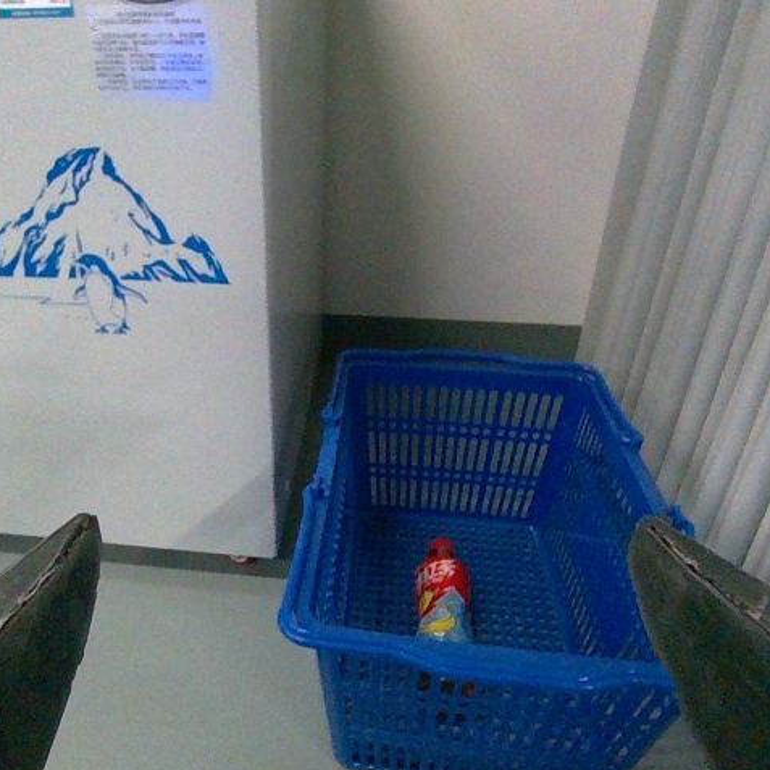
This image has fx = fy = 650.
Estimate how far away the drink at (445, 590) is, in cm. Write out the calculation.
Real size ≈ 6.1 cm
Endpoints: (415, 590), (470, 590)
Apparent size = 470 − 415 = 55 px
Depth = focal length × real size / apparent size = 650 × 6.1 / 55 = 72.1 cm
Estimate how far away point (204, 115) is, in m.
0.521
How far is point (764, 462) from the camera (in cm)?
58.0
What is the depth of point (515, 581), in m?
0.779
